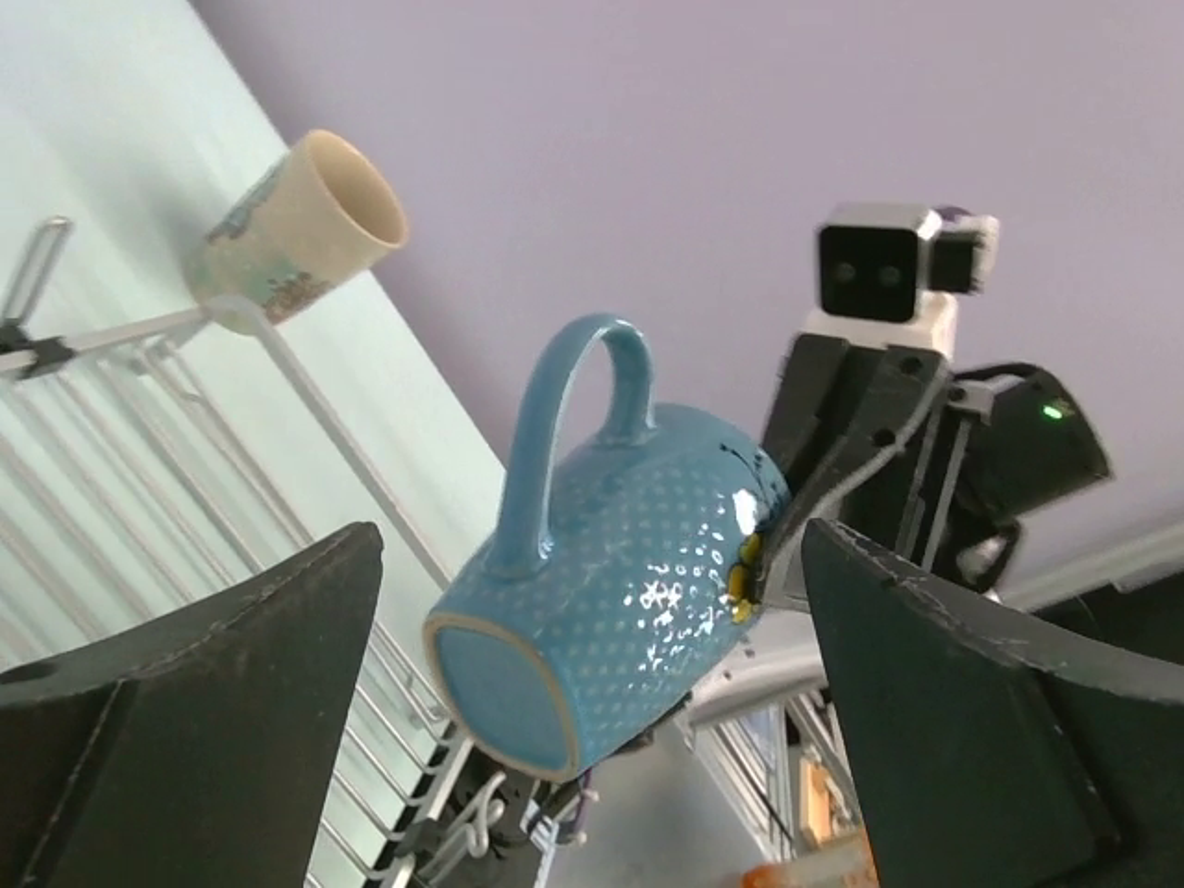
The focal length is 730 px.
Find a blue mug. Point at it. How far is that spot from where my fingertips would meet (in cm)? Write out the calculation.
Where the fingertips would meet: pixel (589, 535), depth ≈ 14.9 cm
Blue mug: pixel (598, 602), depth ≈ 17.8 cm
Ahead = object depth - fingertip depth = 17.8 - 14.9 = 2.9 cm
Right of the fingertips ≈ 0.2 cm
Down from the fingertips ≈ 2.0 cm
Total distance = √(ahead² + right² + down²) = √(2.9² + 0.2² + 2.0²) = 3.5 cm
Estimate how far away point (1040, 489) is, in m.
0.30
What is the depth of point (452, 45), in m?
0.71
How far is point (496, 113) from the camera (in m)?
0.73
